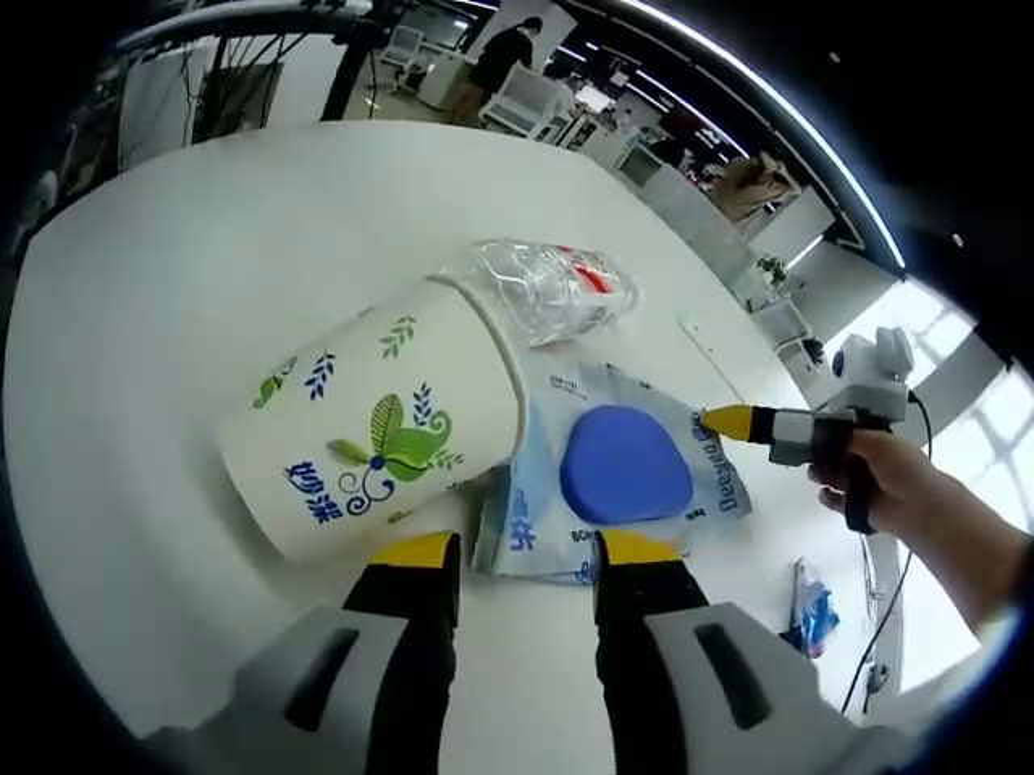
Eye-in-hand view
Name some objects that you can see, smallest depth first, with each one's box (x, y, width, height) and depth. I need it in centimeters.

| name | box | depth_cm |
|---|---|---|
| white paper cup | [218, 278, 309, 282] | 8.2 |
| blue and white packet | [473, 350, 278, 234] | 13.3 |
| clear plastic bottle | [448, 239, 192, 108] | 16.6 |
| white office chair | [480, 66, 79, 73] | 201.4 |

